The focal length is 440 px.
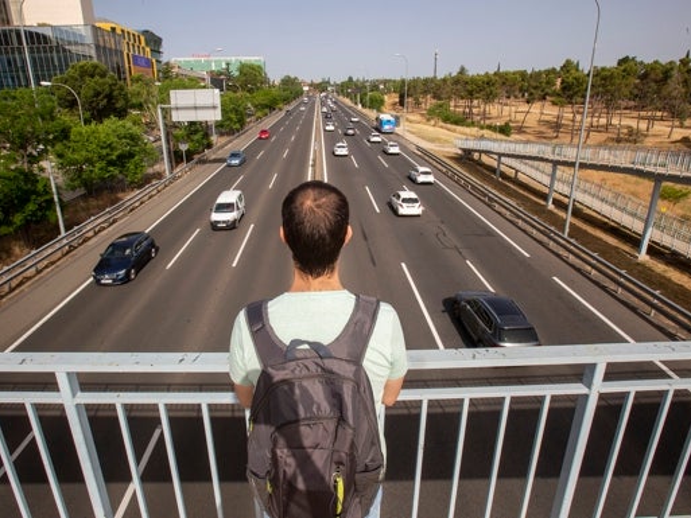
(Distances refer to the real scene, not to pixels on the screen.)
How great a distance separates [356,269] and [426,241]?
5387mm

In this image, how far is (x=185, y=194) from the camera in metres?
32.6

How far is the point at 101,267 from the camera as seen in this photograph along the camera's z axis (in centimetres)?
1742

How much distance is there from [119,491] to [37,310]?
35.1 ft

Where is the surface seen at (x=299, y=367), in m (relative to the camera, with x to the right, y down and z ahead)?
(-0.17, 0.42, 1.66)

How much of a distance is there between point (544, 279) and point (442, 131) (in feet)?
220

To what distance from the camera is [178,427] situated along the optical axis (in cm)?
923

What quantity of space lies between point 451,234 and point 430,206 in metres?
6.00

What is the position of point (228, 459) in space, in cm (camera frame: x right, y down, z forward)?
(-222, 380, 825)

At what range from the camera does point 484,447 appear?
865 centimetres

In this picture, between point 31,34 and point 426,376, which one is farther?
point 31,34

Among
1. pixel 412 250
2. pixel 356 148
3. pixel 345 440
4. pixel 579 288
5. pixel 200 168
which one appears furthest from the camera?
pixel 356 148

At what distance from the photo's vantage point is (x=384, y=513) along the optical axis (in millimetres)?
6800

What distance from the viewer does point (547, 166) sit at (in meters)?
43.0

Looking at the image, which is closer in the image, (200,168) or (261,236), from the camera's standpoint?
(261,236)

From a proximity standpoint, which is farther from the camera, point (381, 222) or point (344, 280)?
point (381, 222)

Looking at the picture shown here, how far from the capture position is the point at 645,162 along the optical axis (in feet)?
77.2

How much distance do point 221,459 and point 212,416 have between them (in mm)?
1657

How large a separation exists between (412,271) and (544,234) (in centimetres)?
826

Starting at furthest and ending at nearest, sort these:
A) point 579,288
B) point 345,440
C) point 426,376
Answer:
point 579,288 → point 426,376 → point 345,440

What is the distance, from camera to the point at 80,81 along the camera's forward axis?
2497 inches

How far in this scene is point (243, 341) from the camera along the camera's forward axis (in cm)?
188

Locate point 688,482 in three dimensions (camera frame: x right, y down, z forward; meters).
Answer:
(6.25, 4.07, 7.95)
